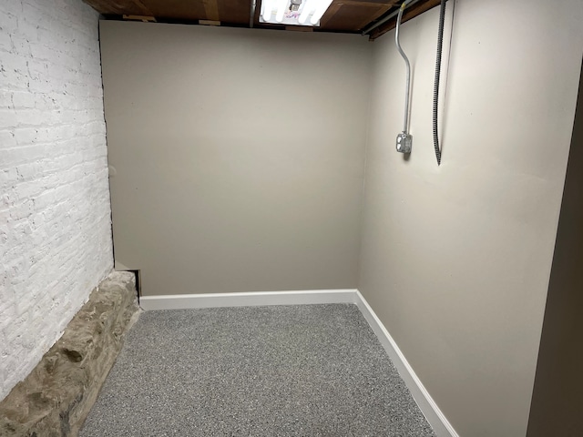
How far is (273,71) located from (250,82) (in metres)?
0.18

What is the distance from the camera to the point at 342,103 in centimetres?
305

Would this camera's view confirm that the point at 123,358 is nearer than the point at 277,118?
Yes

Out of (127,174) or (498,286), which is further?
(127,174)

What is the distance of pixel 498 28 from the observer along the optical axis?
1520mm

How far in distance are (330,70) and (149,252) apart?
1.88 metres

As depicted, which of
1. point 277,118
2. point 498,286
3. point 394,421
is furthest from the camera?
point 277,118

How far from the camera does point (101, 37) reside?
2.74 meters

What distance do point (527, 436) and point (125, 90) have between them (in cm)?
289

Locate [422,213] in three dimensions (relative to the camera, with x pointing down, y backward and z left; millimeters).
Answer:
(-26, -2168, -681)

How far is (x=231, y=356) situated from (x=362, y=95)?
2028mm

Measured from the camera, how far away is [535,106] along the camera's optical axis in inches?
51.9

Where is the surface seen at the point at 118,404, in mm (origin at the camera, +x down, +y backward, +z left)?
(955, -2133, 885)

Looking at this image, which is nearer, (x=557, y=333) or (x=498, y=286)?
(x=557, y=333)

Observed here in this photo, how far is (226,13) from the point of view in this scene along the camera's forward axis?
2566mm

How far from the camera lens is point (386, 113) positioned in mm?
2707

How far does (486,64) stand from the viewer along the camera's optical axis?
158 cm

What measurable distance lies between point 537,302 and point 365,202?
191 centimetres

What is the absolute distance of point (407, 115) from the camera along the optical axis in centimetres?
234

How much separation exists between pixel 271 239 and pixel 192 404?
1387mm

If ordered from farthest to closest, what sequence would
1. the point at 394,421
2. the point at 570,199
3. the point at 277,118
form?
the point at 277,118 > the point at 394,421 > the point at 570,199

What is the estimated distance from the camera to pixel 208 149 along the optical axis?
3.00m

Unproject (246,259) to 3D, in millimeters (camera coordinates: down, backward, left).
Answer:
(322, -3229, 350)
